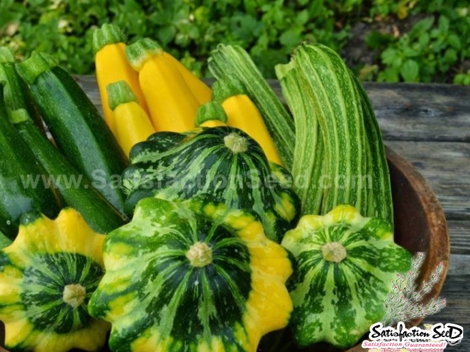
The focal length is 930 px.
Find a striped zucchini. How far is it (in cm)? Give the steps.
Location: (338, 135)
Edges: (305, 42), (363, 214)
Span in the image = sqrt((363 - 305)^2 + (214 - 42)^2) = 182 px
Physical span: about 13.2 cm
Depth = focal length * physical span / span in the image = 930 * 13.2 / 182 = 67.5 cm
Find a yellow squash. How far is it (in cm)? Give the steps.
Location: (113, 66)
Edges: (104, 24), (110, 126)
Span in the image = sqrt((110 - 104)^2 + (126 - 24)^2) = 102 px
Physical span: about 8.3 cm
Depth = focal length * physical span / span in the image = 930 * 8.3 / 102 = 75.7 cm
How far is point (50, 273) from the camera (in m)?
0.570
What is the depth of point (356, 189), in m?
0.651
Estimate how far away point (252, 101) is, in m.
0.750
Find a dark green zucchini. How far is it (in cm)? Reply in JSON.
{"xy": [3, 159], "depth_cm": 63.4}
